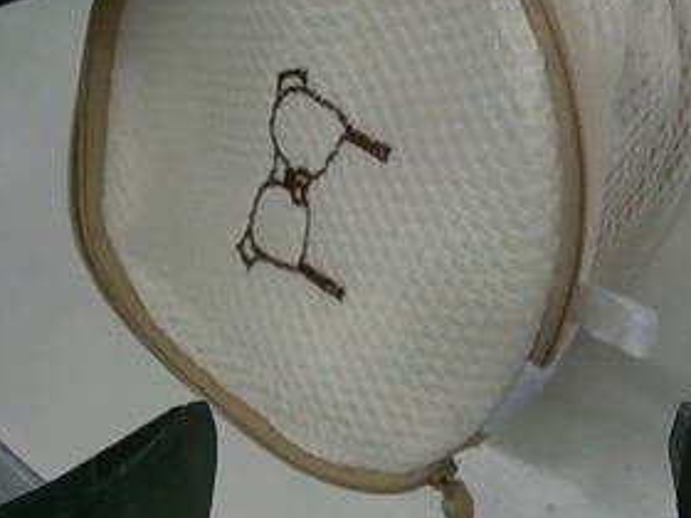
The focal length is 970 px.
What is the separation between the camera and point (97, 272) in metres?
0.300

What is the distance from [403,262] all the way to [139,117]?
99 mm

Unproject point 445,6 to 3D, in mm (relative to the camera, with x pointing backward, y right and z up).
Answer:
(-201, 21, 52)

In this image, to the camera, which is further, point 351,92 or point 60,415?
point 60,415

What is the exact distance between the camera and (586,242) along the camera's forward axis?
0.671ft

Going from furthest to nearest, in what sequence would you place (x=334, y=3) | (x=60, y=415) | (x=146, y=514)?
(x=60, y=415) > (x=334, y=3) > (x=146, y=514)

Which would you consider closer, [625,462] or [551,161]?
[551,161]

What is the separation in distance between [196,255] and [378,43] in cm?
8.9

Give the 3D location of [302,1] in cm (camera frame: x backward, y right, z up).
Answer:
(-22.5, -0.9, 5.9)

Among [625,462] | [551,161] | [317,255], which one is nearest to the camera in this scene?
[551,161]

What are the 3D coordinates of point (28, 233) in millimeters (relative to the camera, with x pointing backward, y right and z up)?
(-437, -137, 11)

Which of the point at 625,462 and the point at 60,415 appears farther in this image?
the point at 60,415

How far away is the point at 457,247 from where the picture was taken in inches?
8.40

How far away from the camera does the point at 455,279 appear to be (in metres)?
0.216

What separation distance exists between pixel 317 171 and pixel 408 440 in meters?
0.069

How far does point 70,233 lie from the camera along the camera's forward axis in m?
0.424

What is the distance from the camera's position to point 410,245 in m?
0.222

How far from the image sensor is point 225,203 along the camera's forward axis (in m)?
0.261

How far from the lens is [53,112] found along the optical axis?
439mm

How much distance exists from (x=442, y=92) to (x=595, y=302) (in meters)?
0.059

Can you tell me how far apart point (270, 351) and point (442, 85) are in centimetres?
9.1

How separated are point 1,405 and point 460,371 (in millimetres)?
277

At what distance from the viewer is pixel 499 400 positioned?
220 millimetres
